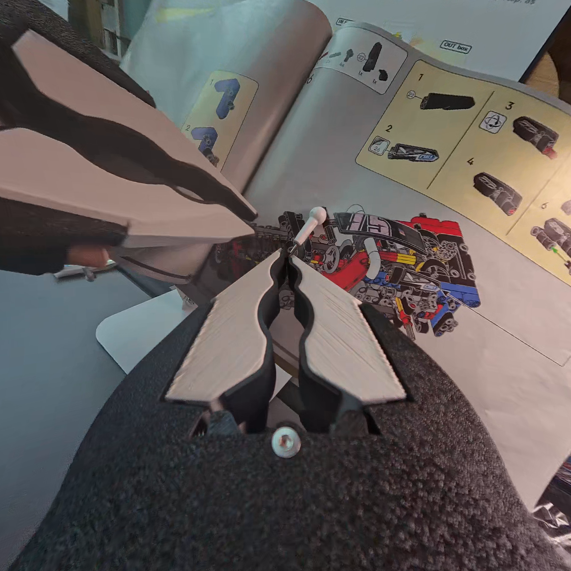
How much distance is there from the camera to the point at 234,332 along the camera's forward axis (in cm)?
8.4

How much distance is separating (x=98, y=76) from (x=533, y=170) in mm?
205

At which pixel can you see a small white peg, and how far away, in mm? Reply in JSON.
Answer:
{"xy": [308, 228], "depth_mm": 148}

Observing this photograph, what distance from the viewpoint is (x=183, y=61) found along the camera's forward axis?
0.17 metres

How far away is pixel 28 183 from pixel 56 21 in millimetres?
67

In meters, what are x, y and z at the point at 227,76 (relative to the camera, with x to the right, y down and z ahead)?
(-0.037, -0.133, 0.158)

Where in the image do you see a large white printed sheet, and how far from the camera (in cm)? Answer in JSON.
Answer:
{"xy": [411, 14], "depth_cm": 14.9}

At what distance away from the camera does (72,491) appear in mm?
49

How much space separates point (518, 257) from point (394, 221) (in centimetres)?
6.7

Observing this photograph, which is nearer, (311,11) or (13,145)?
(13,145)

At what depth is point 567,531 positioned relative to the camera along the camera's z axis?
23.3 centimetres

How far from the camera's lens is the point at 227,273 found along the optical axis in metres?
0.17

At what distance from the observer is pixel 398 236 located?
14.2cm

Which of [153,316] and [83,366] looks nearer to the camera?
[83,366]

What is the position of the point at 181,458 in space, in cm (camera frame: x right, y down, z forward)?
(-2.0, 3.4, 5.0)

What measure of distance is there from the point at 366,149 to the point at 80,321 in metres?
0.38

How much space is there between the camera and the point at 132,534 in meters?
0.04

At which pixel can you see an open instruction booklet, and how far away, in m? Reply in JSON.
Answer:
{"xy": [362, 180], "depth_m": 0.146}

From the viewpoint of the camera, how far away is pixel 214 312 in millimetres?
92

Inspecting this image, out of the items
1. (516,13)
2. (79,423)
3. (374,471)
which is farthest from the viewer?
(79,423)
